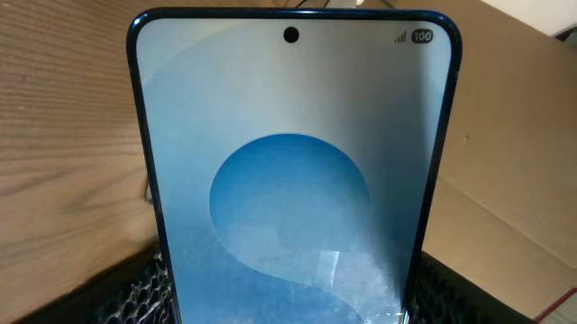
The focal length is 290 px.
What's the distance from my viewpoint to point [467, 274]? Roughly is fine.
=> 78 cm
In this photo, does point [233, 129] lie less than 3.3 cm from the point the shot was taken from?
=> No
Distance from point [261, 67] to point [473, 125]? Roughly is fine.
=> 82 cm
Report the point-to-point distance between point [142, 46] and point [467, 274]. Roughly is fine.
=> 94 cm
Depth-wise, point [93, 131] or point [501, 31]: which comes first?
=> Point [93, 131]
Point [93, 131] and point [501, 31]: distance? Roughly is fine.
=> 87 cm
For point [473, 125] and point [142, 46], whose distance to the camera is larger?
=> Point [473, 125]
Is it more than 5 cm from the camera to point [261, 67]?
=> Yes
